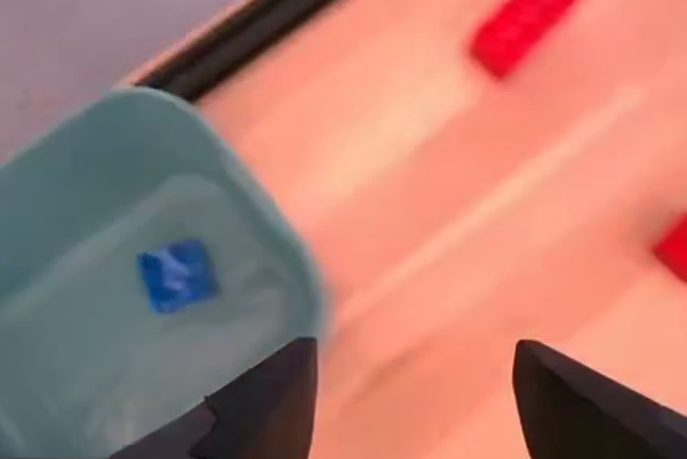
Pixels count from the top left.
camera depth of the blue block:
27 centimetres.
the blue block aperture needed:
4 centimetres.
